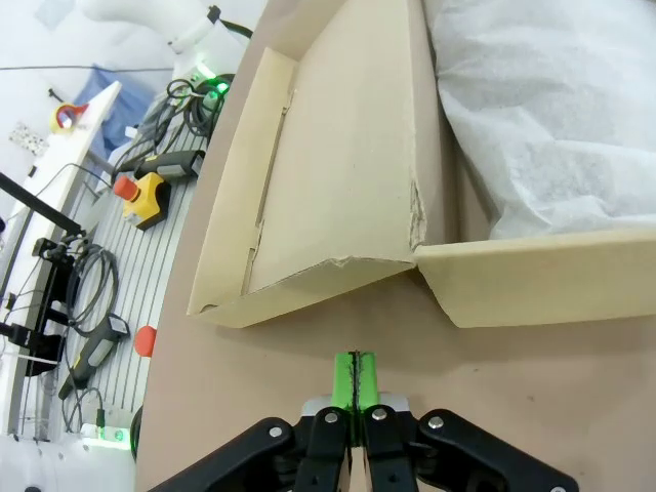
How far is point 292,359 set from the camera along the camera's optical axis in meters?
0.260

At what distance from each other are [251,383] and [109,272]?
0.517 m

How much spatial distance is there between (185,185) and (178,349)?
385 millimetres

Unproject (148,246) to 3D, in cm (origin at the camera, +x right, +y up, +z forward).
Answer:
(-29.5, 2.0, 60.5)

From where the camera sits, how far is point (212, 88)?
26.49 inches

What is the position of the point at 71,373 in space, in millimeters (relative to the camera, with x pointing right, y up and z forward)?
(-446, -209, 551)

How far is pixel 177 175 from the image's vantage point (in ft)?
2.063

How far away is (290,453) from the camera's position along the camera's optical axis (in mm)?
87

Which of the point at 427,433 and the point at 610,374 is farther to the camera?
the point at 610,374

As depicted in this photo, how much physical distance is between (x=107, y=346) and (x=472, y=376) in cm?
56.4

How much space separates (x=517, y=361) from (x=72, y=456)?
0.439 meters

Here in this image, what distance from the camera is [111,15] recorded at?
555 millimetres

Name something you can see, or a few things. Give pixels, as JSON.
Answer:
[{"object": "box", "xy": [338, 174]}]

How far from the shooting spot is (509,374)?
0.181m

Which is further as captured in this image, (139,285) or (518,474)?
(139,285)

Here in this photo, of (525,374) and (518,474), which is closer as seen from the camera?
(518,474)

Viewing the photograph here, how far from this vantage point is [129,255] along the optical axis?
0.627m

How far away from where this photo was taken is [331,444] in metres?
0.085
